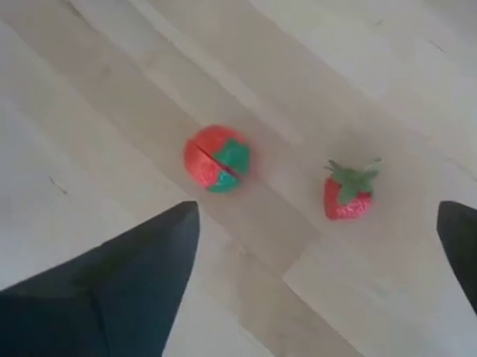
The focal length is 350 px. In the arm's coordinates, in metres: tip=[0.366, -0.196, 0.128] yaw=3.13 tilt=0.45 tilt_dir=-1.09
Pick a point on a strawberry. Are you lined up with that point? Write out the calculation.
Strawberry: pixel (348, 194)
Going straight down, the gripper lands at: (342, 203)
Error right in the image ≈ 0.003 m
Error up in the image ≈ 0.006 m
Image right, in the arm's axes = (cos(yaw), sin(yaw)) = (cos(3.13), sin(3.13)) = (-1.000, 0.012)
Image up, in the arm's axes = (-sin(yaw), cos(yaw)) = (-0.012, -1.000)
Move = error right · image right + error up · image up = 0.003 · (-1.000, 0.012) + 0.006 · (-0.012, -1.000) = (-0.003, -0.006) m
New position = tip + move = (0.366, -0.196) + (-0.003, -0.006) = (0.363, -0.202) m
Distance to move = √((-0.003)² + (-0.006)²) = 0.007 m
Lined up (within 0.02 m)? 0.007 < 0.02, so yes
